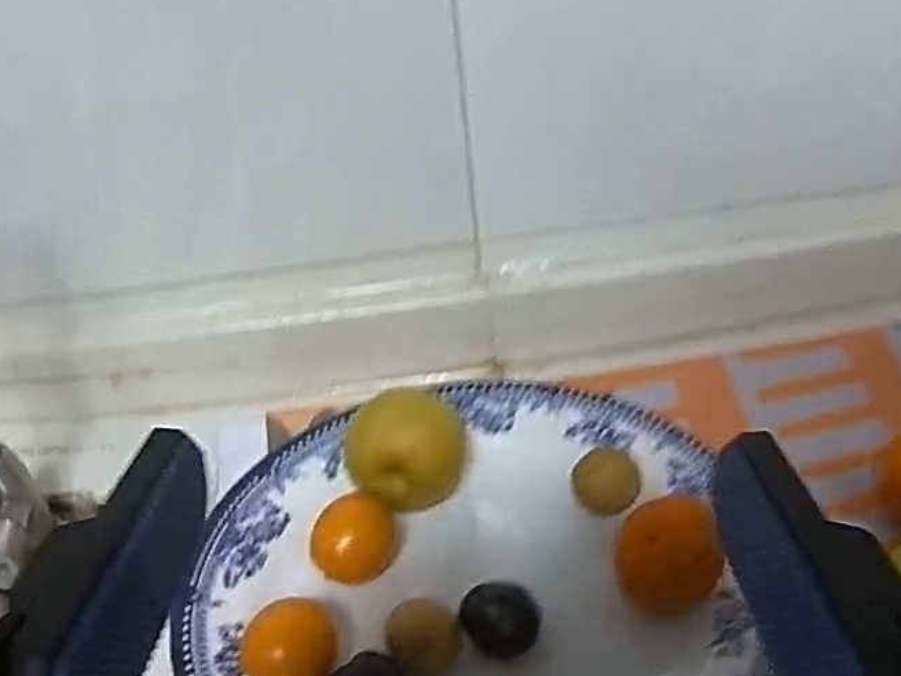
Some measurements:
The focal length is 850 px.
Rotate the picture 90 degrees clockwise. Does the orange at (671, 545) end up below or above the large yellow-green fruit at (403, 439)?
below
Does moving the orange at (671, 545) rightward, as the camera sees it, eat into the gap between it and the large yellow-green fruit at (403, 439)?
no
